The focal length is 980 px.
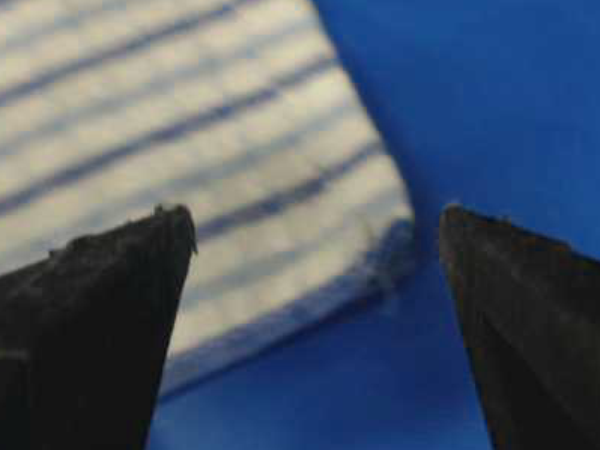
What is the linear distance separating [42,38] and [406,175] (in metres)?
0.105

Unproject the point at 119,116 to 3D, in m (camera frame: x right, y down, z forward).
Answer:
(-0.047, -0.028, 0.255)

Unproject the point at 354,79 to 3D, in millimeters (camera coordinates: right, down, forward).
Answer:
(15, -39, 262)

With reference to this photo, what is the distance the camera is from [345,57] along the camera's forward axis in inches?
10.38

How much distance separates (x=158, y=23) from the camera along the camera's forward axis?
26.3cm

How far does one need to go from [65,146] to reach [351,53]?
0.080m

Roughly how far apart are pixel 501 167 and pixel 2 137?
0.427 ft

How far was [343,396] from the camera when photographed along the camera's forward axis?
235 millimetres

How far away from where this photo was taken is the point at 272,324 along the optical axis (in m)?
0.239

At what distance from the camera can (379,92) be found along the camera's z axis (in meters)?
0.260

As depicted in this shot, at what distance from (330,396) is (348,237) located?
1.55 inches

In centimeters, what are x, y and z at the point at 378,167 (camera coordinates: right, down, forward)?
(2.0, -1.5, 24.9)

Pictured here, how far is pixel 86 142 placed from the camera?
0.254 metres

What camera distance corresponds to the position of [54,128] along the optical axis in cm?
25.5

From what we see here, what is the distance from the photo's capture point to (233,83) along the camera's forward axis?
0.845ft

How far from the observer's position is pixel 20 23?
0.265 meters

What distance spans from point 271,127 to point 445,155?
46mm
